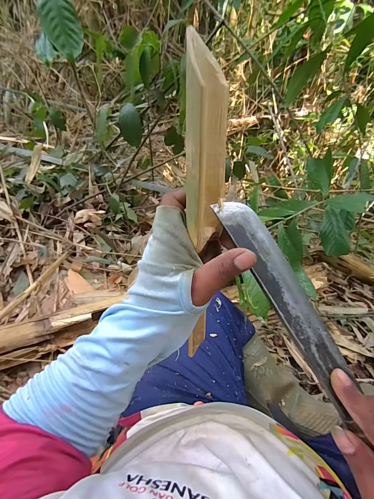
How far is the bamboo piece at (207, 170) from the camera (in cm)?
23.8
